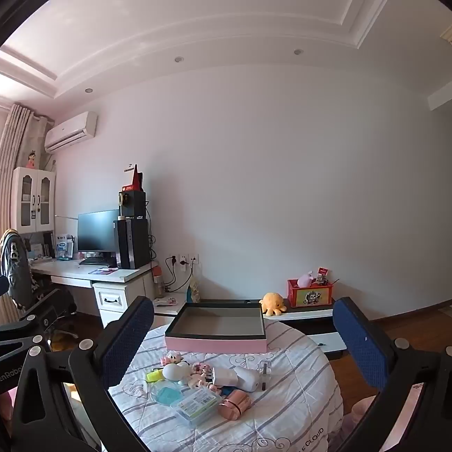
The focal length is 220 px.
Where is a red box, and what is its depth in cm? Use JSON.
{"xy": [316, 295], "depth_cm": 150.2}
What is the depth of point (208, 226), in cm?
171.4
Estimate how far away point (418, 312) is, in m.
1.670
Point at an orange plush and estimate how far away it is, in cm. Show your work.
Location: (272, 303)
Edge pixels: (268, 292), (276, 315)
Apparent span = sqrt((276 - 268)^2 + (315 - 292)^2) = 24 px
Physical span: about 17.0 cm
Depth = focal length * physical span / apparent span = 220 * 17.0 / 24 = 155.8 cm
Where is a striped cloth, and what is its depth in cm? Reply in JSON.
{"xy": [298, 413], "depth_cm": 29.1}
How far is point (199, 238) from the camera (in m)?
1.723
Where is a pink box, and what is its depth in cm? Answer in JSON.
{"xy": [202, 327], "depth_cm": 67.0}
